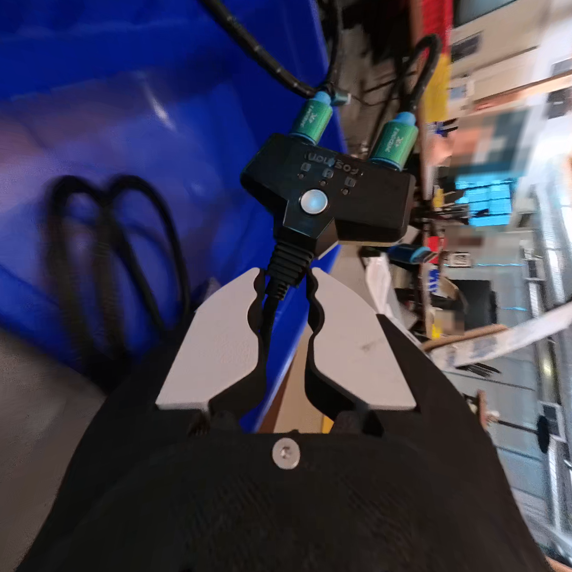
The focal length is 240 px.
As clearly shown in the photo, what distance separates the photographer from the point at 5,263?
5.15 inches

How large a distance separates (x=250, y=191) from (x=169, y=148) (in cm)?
11.5

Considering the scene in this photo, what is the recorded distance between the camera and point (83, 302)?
6.28 inches

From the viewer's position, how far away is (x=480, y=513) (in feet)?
0.140

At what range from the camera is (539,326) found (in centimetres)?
70.4

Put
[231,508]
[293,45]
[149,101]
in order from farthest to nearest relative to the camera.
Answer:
[293,45] > [149,101] > [231,508]

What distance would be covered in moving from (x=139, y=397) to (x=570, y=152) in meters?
8.028

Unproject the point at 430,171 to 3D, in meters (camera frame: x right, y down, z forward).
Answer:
(1.069, -0.845, 1.771)

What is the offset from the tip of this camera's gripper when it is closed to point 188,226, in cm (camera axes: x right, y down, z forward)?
(-9.0, -4.7, 7.7)

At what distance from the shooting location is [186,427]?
5.8cm

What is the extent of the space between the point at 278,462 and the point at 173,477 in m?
0.021

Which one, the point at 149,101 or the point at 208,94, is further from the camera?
the point at 208,94

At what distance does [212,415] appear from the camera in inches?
2.50

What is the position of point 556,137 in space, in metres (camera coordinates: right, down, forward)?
(5.604, -3.088, 4.980)

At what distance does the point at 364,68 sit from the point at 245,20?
3.669 meters

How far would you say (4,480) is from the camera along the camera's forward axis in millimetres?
133

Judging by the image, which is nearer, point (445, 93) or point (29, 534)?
point (29, 534)

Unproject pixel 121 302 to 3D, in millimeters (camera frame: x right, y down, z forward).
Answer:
(-122, 12, 178)

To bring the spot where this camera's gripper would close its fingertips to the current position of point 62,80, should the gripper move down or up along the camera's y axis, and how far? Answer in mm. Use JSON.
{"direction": "up", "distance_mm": 113}

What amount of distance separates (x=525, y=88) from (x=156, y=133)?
25.138ft

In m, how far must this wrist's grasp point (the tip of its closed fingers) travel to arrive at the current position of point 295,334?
0.099

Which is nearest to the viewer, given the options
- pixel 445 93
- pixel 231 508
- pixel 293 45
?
pixel 231 508

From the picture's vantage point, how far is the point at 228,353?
77mm

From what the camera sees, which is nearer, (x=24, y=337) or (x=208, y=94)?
(x=24, y=337)

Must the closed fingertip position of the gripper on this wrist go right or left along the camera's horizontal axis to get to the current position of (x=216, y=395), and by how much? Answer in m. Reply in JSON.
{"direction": "left", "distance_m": 0.019}

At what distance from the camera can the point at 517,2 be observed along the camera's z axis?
14.841ft

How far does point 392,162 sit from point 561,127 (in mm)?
7985
